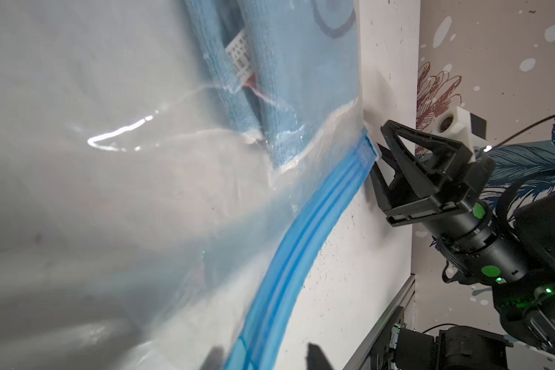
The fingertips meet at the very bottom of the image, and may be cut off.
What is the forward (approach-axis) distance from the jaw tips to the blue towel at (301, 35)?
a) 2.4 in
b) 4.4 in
b

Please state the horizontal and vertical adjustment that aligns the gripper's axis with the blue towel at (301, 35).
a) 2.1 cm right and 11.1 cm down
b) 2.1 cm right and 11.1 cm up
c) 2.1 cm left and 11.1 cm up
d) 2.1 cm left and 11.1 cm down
b

